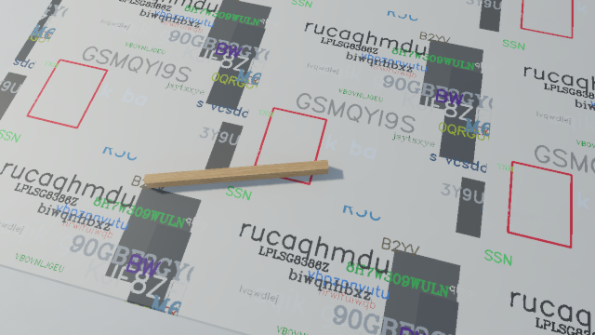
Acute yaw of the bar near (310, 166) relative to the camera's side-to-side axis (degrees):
5°
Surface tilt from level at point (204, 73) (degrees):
0°
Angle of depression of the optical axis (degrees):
67°
